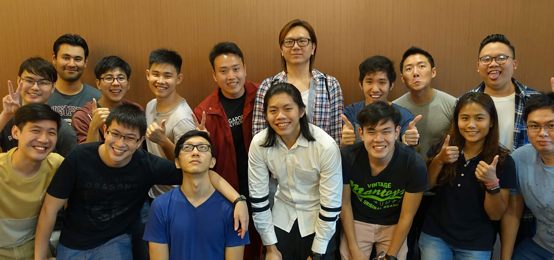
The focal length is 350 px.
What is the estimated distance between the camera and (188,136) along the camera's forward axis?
6.27 feet

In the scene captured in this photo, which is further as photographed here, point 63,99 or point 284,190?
point 63,99

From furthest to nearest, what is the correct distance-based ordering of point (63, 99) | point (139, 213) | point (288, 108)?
point (63, 99) > point (139, 213) > point (288, 108)

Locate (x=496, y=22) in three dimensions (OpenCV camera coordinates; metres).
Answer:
(1.67, -0.82, 2.60)

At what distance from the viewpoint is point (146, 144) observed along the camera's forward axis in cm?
261

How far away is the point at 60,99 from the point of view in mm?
2664

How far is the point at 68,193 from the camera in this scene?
193 centimetres

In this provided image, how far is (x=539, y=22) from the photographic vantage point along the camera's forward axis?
2567 mm

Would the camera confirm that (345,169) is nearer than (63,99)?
Yes

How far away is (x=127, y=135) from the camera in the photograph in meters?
1.92

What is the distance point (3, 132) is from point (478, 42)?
337 centimetres

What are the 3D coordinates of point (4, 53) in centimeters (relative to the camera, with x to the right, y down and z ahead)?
(-229, -64, 301)

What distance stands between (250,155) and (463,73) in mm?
1844

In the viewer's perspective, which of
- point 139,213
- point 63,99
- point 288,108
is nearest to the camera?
point 288,108

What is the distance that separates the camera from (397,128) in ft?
6.26

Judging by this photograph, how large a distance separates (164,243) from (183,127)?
0.80 metres

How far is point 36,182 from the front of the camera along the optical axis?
198 centimetres

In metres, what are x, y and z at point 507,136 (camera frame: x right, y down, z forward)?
(1.49, 0.04, 2.21)

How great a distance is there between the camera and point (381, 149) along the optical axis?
1.84 meters

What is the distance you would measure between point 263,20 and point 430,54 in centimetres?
134

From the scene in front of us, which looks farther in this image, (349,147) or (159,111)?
(159,111)

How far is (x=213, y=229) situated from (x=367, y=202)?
872mm

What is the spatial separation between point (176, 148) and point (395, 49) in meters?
1.84
